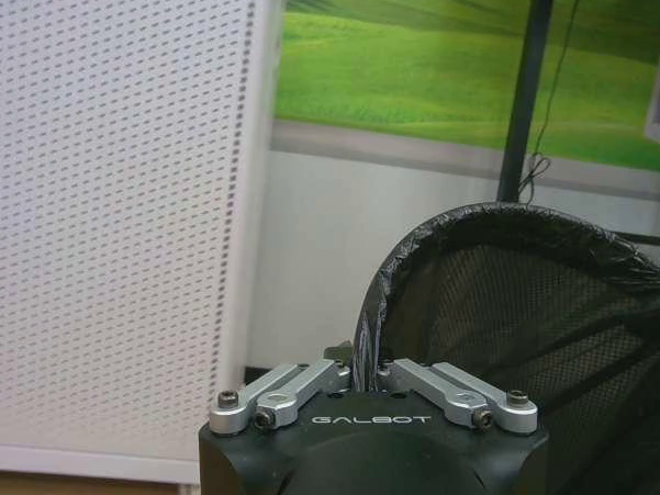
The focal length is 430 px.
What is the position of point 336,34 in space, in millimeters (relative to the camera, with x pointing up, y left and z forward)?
(577, -18, 1176)

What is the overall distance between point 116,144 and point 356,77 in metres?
0.724

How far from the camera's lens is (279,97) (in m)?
1.170

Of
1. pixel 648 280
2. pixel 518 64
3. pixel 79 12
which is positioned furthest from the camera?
pixel 518 64

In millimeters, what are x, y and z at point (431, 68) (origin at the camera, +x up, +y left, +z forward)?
(495, -279, 1195)

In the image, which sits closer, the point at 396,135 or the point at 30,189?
the point at 30,189

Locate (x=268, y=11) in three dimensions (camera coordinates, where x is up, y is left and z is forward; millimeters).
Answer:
(372, 97, 685)

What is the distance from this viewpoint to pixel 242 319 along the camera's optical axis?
2.534ft

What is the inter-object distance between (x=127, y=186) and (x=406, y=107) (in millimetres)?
801

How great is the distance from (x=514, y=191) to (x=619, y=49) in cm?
55.5

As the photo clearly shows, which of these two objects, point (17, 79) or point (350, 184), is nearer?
point (17, 79)

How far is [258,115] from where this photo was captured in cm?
70.2

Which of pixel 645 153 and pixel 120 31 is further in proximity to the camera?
pixel 645 153

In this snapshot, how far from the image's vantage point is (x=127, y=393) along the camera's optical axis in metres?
0.718

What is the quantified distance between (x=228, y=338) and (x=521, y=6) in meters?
1.168

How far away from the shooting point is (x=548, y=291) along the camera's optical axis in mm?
272

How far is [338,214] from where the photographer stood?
1.232 m

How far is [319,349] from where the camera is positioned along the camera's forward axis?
1.269 m

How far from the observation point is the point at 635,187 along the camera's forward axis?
1.256 meters

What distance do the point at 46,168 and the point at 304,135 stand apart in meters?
0.673

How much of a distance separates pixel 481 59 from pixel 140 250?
40.49 inches

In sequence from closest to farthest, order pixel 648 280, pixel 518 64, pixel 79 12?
pixel 648 280 → pixel 79 12 → pixel 518 64

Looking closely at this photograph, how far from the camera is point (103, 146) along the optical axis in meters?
0.672
